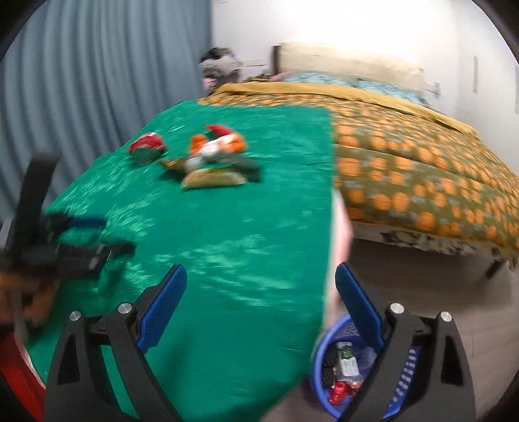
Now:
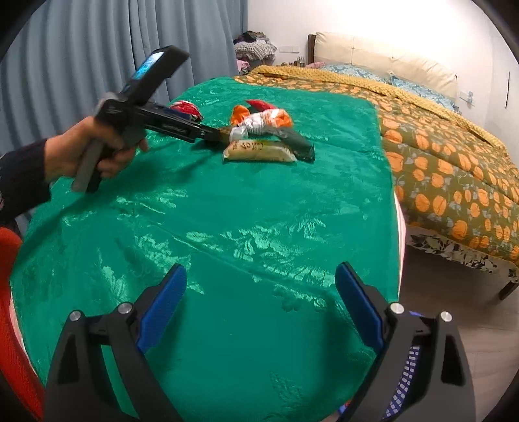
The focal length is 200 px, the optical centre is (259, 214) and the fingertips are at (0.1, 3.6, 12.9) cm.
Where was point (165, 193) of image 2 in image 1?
[137, 223]
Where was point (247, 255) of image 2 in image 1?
[201, 269]
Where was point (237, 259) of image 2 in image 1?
[193, 273]
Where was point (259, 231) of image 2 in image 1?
[211, 248]
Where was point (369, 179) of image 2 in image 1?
[311, 191]
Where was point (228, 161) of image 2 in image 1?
[188, 189]
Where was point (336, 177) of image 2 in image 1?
[280, 193]
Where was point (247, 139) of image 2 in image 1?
[202, 168]
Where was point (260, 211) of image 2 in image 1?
[213, 231]
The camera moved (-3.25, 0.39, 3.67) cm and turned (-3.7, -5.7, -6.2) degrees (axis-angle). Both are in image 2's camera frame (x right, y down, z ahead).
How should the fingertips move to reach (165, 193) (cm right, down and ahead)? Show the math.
Match in image 1: (137, 223)
Lens distortion: too large to triangulate
Estimated depth ≈ 21.4 cm
Right of the camera ≈ -10.9 cm
Down from the camera ≈ -2.4 cm
From the fingertips = (right, down, depth) − fingertips = (-10.9, -2.4, 21.4) − (0.1, 3.6, 12.9) = (-11.0, -6.0, 8.5) cm
Between the fingers? no
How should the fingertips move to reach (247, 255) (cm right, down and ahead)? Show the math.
Match in image 1: (201, 269)
Lens distortion: too large to triangulate
Estimated depth ≈ 15.1 cm
Right of the camera = (x − centre x) × depth ÷ focal length = (247 − 259) × 15.1 ÷ 200 = -0.9 cm
Down from the camera = (y − centre y) × depth ÷ focal length = (255 − 214) × 15.1 ÷ 200 = 3.1 cm
From the fingertips = (right, down, depth) − fingertips = (-0.9, 3.1, 15.1) − (0.1, 3.6, 12.9) = (-1.0, -0.5, 2.2) cm
Between the fingers? no
